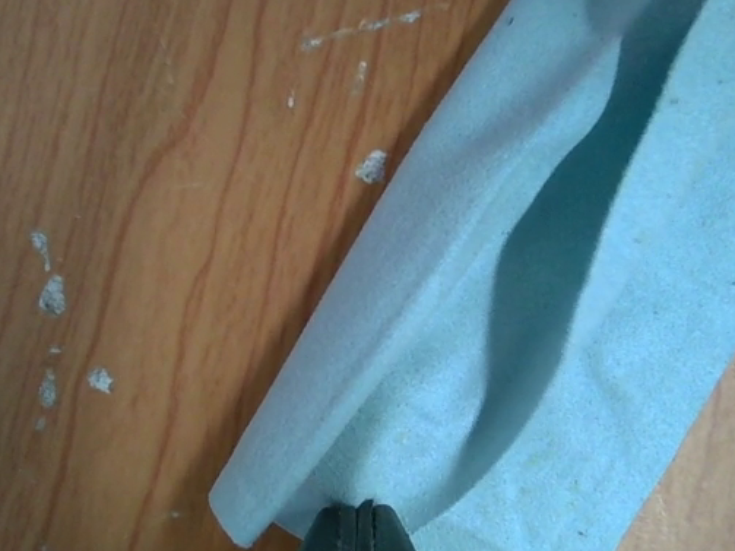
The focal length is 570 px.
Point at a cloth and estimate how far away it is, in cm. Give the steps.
Pixel: (570, 319)
Edges: (385, 192), (711, 389)
Apparent size = sqrt((711 - 385)^2 + (389 - 192)^2) = 381 px
Physical size: about 6.6 cm
Distance from the camera = focal length * physical size / apparent size = 570 * 6.6 / 381 = 9.9 cm
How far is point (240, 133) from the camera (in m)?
0.100
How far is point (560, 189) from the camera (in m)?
0.092
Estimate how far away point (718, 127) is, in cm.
9.1
